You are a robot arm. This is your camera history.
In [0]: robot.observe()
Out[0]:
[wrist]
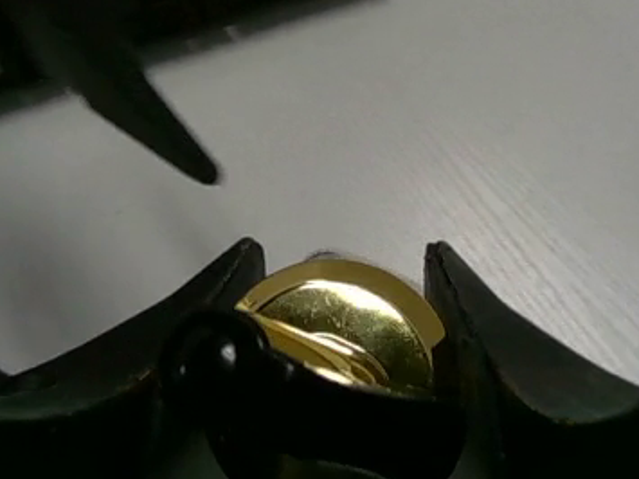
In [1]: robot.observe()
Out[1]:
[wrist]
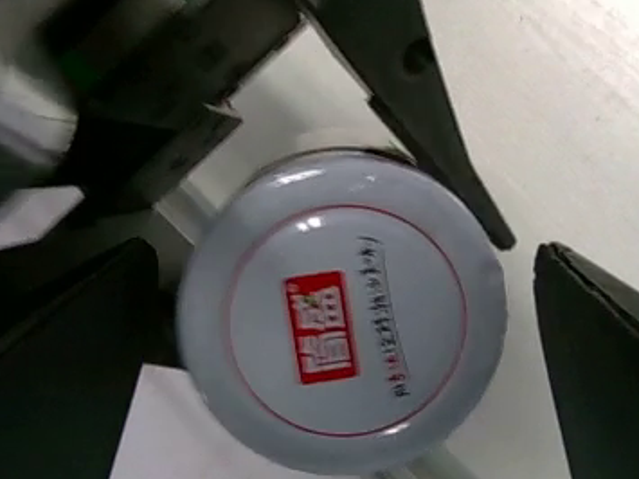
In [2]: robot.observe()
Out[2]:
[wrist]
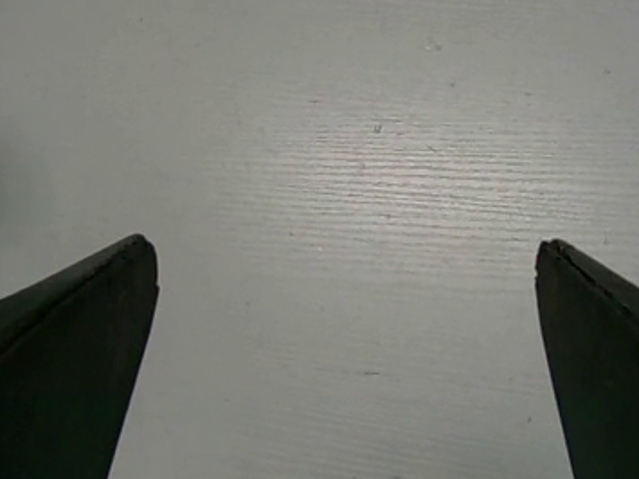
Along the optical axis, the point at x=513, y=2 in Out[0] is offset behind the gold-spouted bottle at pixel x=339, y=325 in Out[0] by 33.6 cm.
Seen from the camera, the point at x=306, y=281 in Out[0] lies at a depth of 11.3 cm.
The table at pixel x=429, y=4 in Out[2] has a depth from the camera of 38.2 cm.
